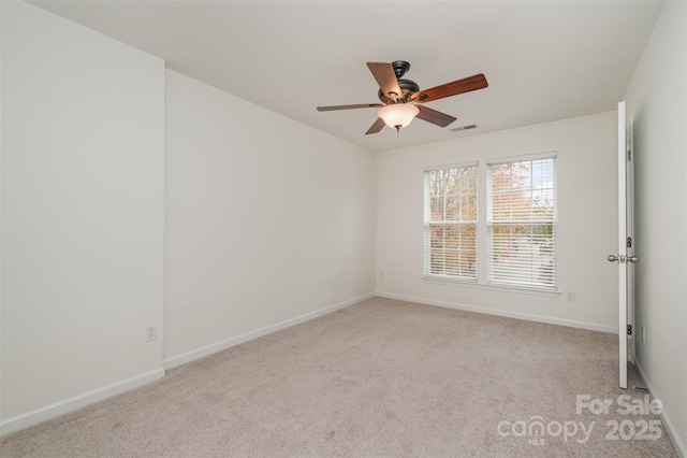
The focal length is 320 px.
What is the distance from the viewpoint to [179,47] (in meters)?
2.46

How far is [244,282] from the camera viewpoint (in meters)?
3.43

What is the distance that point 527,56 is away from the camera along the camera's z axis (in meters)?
2.53

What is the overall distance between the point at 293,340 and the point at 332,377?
38.9 inches

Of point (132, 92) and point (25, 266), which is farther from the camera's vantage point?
point (132, 92)

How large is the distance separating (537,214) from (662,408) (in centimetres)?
264

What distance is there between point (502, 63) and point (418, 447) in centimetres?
287

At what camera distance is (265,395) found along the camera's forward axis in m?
2.32

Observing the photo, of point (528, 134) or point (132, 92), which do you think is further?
point (528, 134)

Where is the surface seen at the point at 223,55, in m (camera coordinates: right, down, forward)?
(-0.96, -1.39, 2.56)

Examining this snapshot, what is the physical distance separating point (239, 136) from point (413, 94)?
6.28ft

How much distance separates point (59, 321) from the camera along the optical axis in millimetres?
2107

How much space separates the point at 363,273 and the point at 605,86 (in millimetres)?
3816

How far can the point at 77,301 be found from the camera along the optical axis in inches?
86.1

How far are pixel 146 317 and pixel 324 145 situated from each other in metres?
3.06

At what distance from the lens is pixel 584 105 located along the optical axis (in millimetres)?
3539

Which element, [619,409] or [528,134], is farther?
[528,134]

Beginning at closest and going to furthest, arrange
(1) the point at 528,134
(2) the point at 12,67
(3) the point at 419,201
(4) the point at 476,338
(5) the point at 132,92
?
(2) the point at 12,67 → (5) the point at 132,92 → (4) the point at 476,338 → (1) the point at 528,134 → (3) the point at 419,201

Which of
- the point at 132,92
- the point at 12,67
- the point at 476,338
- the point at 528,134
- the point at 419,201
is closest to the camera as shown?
the point at 12,67

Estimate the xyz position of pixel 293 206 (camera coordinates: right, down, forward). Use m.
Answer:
(-0.63, -0.28, 4.04)

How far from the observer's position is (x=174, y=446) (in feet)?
5.82

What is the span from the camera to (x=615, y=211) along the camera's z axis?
3.70 metres

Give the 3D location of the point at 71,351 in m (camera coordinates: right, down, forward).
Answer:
(-1.84, 0.82, 2.16)
